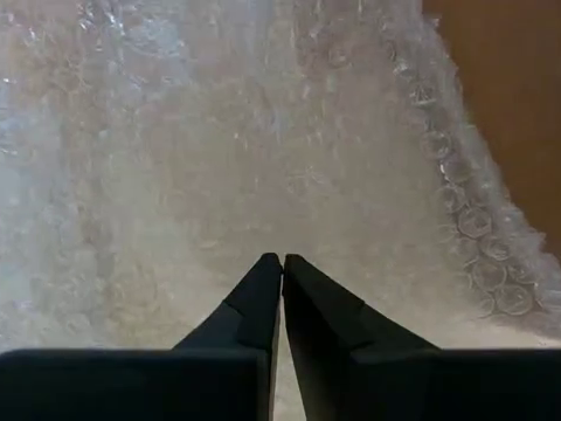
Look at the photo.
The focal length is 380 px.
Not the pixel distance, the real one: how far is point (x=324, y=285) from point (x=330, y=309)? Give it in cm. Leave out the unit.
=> 1.2
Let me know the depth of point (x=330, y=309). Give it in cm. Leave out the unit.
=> 7.2
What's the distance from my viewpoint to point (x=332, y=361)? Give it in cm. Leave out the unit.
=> 6.4
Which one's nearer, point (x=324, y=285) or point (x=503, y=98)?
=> point (x=324, y=285)
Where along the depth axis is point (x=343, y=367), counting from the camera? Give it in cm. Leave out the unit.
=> 5.9
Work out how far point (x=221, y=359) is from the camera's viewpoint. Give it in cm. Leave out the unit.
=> 3.4
